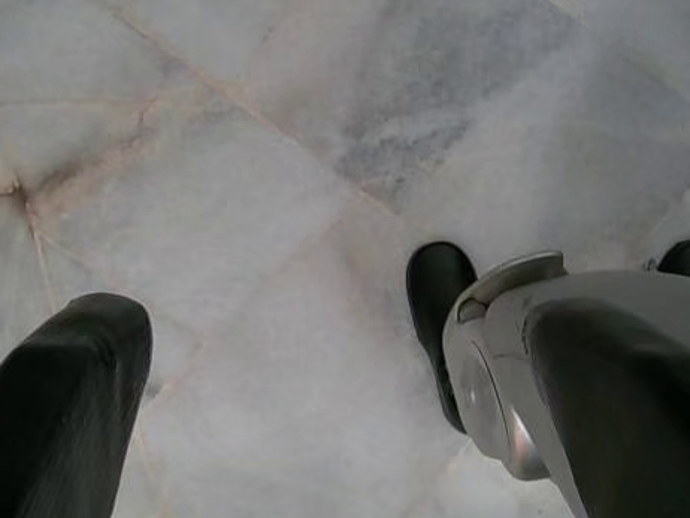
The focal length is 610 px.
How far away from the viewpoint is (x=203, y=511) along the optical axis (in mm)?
644

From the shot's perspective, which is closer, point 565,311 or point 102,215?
point 565,311

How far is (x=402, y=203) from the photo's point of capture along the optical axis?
2.031 ft

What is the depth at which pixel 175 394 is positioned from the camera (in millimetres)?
639

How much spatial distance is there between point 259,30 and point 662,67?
393mm

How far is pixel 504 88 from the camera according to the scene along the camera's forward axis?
0.61m

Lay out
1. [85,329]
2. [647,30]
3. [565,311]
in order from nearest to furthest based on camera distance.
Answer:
[85,329], [565,311], [647,30]

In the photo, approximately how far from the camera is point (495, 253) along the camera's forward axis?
0.62 metres

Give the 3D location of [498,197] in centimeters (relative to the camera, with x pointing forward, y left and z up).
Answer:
(61.6, -15.1, 6.0)

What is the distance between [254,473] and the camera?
64.0cm

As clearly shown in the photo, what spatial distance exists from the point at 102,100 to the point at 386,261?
0.34 m

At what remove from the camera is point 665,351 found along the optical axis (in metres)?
0.08

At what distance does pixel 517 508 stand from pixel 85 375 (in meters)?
0.64

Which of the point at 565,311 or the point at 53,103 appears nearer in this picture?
the point at 565,311

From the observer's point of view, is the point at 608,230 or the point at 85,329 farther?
the point at 608,230

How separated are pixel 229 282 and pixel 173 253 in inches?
2.65

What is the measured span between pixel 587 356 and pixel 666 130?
0.60 metres

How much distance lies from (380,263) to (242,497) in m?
0.30

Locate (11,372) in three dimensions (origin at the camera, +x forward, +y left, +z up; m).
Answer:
(0.066, 0.038, -0.013)

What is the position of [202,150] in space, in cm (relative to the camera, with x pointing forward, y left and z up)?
(62.4, 14.9, 11.3)

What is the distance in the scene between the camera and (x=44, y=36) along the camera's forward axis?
2.045 feet

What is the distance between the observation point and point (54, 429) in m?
0.06

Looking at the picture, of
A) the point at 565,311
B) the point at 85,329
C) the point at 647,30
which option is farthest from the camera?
the point at 647,30
